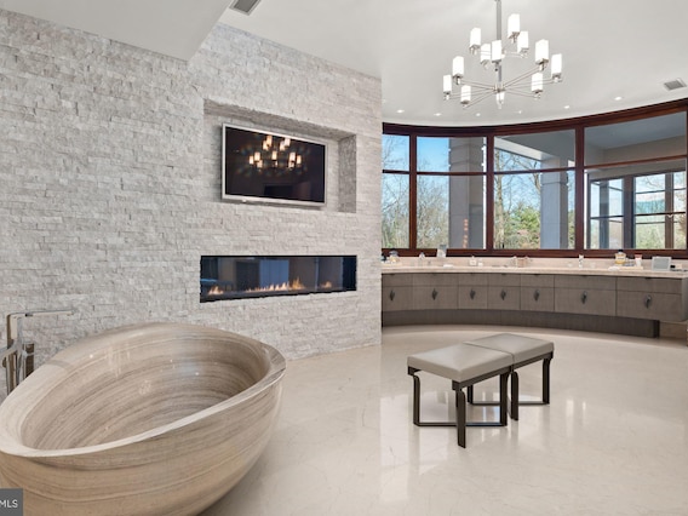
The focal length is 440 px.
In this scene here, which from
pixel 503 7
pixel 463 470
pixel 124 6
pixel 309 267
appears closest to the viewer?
pixel 463 470

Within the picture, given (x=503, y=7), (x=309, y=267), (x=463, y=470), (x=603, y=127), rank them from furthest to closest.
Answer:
(x=603, y=127) > (x=309, y=267) > (x=503, y=7) > (x=463, y=470)

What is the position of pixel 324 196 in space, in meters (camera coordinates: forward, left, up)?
(4.67, 0.22, 0.66)

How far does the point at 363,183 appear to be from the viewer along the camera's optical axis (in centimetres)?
474

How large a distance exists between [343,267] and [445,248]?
2.31m

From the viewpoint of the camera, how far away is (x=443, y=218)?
21.7ft

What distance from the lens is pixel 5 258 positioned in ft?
8.96

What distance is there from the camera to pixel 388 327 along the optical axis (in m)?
6.04

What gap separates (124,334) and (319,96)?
2982mm

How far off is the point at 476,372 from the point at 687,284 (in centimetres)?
409

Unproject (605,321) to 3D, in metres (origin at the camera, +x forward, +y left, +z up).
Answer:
(5.84, -3.41, -0.83)

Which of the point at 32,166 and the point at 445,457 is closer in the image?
the point at 445,457

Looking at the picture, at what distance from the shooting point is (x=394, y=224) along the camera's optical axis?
648 centimetres

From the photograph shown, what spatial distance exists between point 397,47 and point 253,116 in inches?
59.5

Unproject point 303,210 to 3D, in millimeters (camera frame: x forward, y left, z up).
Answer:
(4346, 410, 478)

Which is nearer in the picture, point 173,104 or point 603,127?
point 173,104

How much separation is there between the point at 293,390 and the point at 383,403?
700mm

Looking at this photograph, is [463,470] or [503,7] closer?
[463,470]

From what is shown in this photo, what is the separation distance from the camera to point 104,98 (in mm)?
3103

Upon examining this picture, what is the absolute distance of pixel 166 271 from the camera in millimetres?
3384

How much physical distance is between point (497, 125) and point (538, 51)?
3479mm

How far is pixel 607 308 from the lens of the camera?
17.9ft

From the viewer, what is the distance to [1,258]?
2719 millimetres
